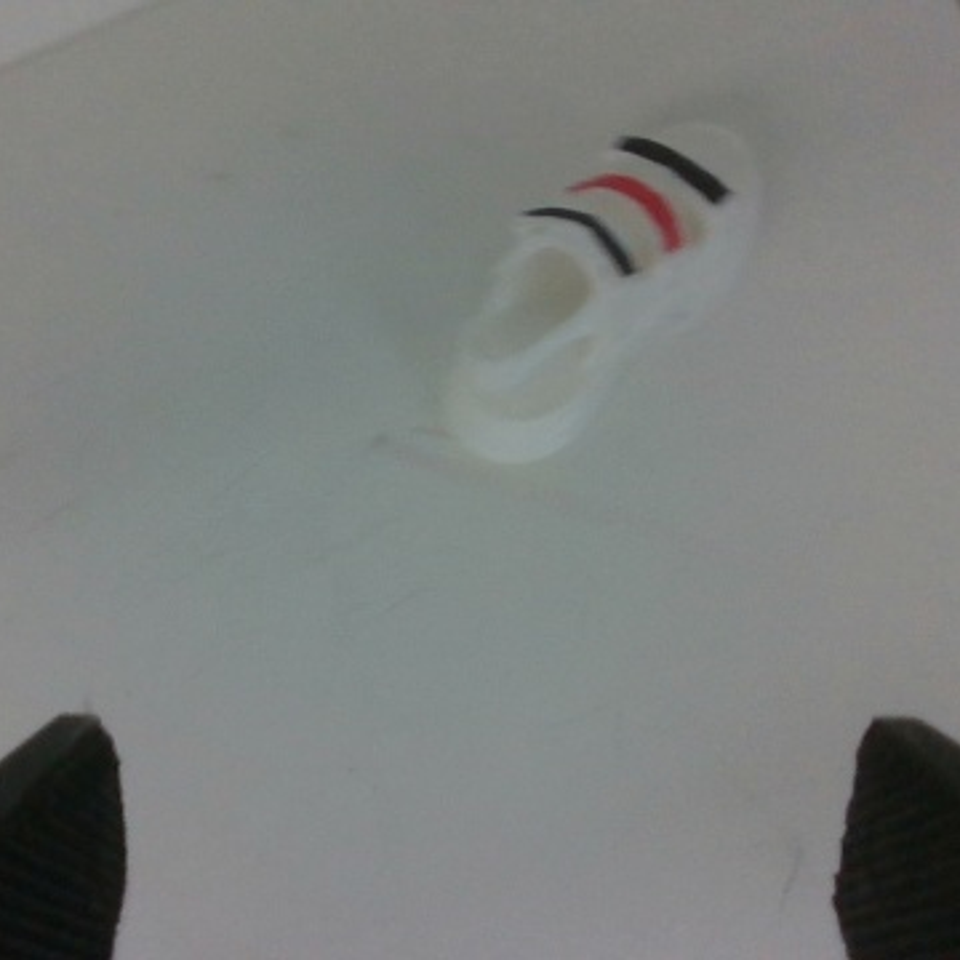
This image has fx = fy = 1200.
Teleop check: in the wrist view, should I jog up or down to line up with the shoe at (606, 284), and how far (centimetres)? I'd say 0.3 cm up.
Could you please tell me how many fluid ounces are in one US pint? 16 US fluid ounces
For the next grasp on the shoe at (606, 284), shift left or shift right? From what I can see, right.
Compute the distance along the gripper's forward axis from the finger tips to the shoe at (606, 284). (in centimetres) Around 24.5 cm forward.
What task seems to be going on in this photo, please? Probably reaching to pick up a shoe
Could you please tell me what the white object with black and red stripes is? It is a white shoe with two black straps or stripes and a red one.
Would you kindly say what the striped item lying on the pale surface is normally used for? It is normally worn on a foot to cover and protect it.
